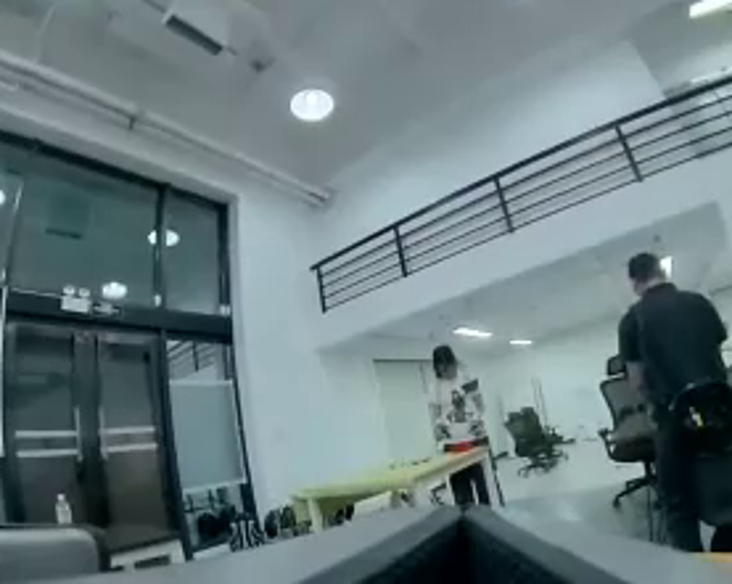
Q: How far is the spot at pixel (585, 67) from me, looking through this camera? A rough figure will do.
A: It's roughly 159 inches from the lens.
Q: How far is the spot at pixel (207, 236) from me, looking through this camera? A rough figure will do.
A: It's roughly 218 inches from the lens.
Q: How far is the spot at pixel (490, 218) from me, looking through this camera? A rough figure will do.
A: It's roughly 177 inches from the lens.
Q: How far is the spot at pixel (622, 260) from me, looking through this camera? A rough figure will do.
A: It's roughly 157 inches from the lens.
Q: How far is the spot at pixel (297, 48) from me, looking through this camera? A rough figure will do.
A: It's roughly 200 inches from the lens.
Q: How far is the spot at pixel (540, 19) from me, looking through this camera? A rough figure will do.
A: It's roughly 169 inches from the lens.
